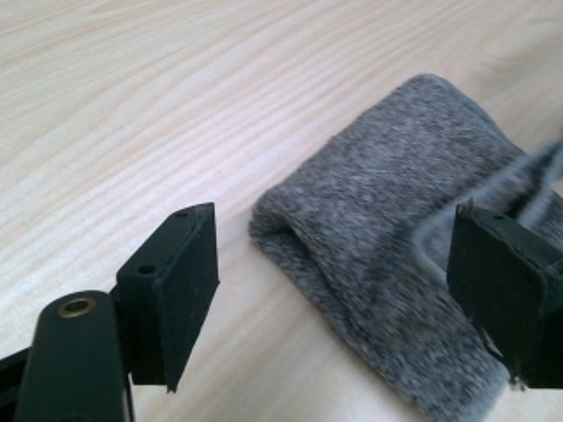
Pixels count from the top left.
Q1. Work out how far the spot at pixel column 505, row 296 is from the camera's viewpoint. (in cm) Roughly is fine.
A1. Roughly 8 centimeters

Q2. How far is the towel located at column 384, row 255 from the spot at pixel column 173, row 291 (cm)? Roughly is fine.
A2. Roughly 11 centimeters

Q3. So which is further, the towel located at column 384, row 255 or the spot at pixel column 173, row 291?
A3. The towel located at column 384, row 255

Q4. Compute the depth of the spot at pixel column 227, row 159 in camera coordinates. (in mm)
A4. Roughly 201 millimeters

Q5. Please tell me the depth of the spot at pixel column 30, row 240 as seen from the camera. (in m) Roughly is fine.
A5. Roughly 0.17 meters

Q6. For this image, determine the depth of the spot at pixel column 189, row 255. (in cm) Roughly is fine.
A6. Roughly 8 centimeters

